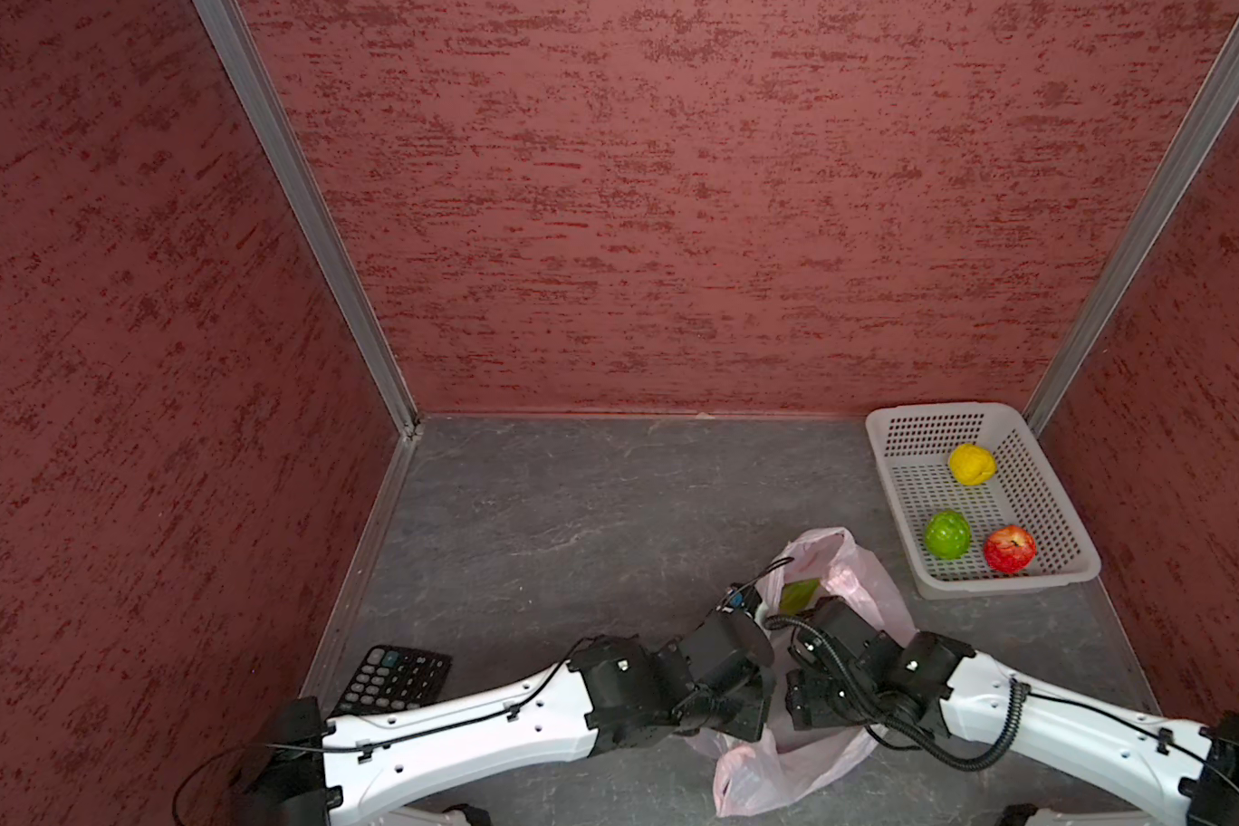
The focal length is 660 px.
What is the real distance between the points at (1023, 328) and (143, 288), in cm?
122.1
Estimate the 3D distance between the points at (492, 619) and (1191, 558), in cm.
98.3
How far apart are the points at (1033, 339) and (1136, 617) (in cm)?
48.4
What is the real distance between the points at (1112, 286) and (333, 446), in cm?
125.4
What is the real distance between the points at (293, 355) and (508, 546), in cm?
41.2
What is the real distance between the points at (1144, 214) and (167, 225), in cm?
124.2
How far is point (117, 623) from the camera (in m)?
0.642
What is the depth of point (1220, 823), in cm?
41.4
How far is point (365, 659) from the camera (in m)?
0.912
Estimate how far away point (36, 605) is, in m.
0.559
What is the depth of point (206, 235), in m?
0.762
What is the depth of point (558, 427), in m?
1.231
